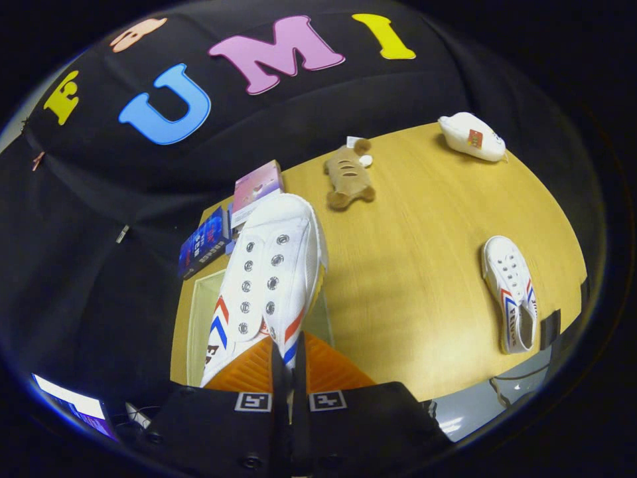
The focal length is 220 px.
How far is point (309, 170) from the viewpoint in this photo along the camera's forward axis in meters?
0.71

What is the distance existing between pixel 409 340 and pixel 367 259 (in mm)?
205

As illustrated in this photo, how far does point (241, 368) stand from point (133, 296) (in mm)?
1042

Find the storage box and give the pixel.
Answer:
(199, 318)

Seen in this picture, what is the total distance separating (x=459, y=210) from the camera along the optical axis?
40.3 cm

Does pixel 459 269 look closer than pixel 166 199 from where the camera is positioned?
Yes

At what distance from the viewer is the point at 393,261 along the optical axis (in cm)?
41.5

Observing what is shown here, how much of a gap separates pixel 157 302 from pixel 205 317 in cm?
77.6

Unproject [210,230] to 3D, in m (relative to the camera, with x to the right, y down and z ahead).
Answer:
(-0.345, -0.036, 0.635)

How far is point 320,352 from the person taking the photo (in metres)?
0.11

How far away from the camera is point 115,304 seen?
0.60 m

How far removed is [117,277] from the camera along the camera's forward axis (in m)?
0.66

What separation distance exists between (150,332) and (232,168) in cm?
92.8

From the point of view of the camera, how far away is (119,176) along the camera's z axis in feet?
2.04

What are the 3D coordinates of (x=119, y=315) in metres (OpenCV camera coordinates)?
(-0.859, 0.379, 0.592)

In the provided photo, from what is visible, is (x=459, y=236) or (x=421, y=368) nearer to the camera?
(x=421, y=368)

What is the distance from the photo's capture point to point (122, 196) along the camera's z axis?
0.71 m

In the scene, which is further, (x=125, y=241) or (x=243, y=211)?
(x=125, y=241)
